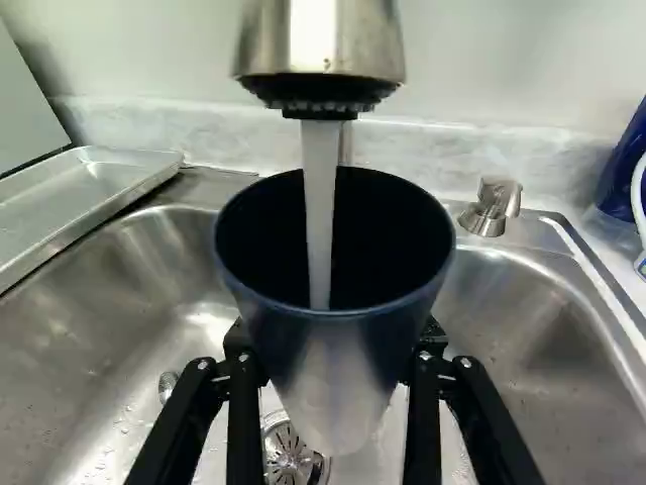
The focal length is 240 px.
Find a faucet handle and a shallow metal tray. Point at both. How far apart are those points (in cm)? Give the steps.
Faucet handle: at (493, 207), depth ≈ 25.6 cm
Shallow metal tray: at (132, 172), depth ≈ 36.1 cm
Difference across the image ≈ 48.8 cm
Depth difference = 36.1 − 25.6 = 10.5 cm
Distance = √(difference across the image² + depth difference²) = √(48.8² + 10.5²) = 49.9 cm
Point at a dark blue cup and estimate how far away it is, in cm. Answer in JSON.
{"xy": [328, 354], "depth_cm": 6.9}
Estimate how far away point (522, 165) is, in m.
0.302
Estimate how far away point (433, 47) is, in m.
0.271
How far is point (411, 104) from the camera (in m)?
0.311
